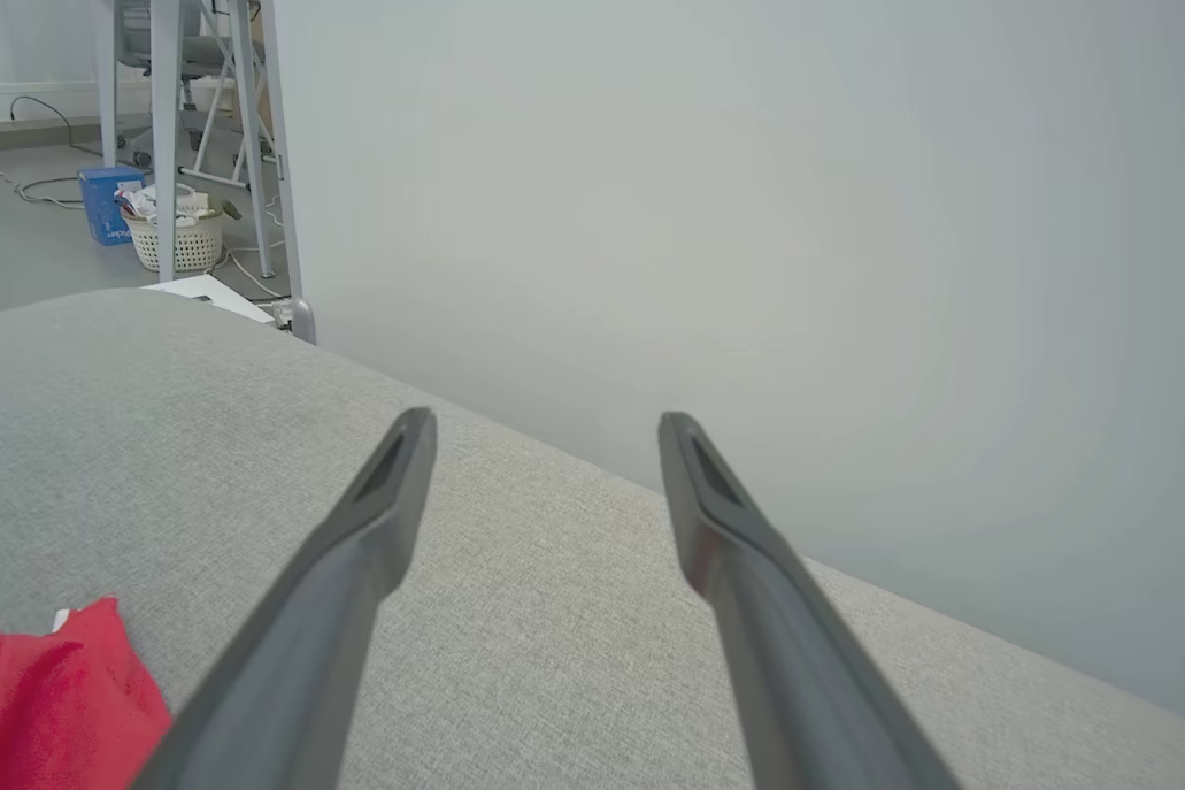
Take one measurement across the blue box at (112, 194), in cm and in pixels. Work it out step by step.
Real span: about 23.5 cm
Edge pixels: (110, 167), (117, 244)
Span in the image = sqrt((117 - 110)^2 + (244 - 167)^2) = 77 px
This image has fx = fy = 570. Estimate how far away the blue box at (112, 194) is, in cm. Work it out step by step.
Distance = focal length * real span / span in the image = 570 * 23.5 / 77 = 174.0 cm
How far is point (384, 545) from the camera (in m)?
0.082
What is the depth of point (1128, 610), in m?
0.428
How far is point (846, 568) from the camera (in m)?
0.547
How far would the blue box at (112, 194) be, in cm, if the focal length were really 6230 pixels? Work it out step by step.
Distance = focal length * real span / span in the image = 6230 * 23.5 / 77 = 1901.4 cm
